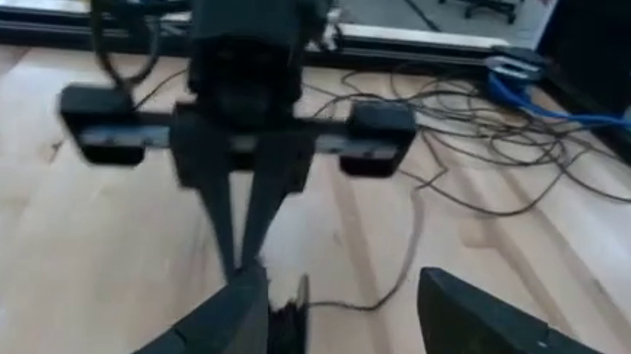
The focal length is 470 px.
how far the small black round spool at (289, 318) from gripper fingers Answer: 114 millimeters
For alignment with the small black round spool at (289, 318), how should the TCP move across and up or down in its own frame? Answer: 17 millimeters to the left, 66 millimeters down
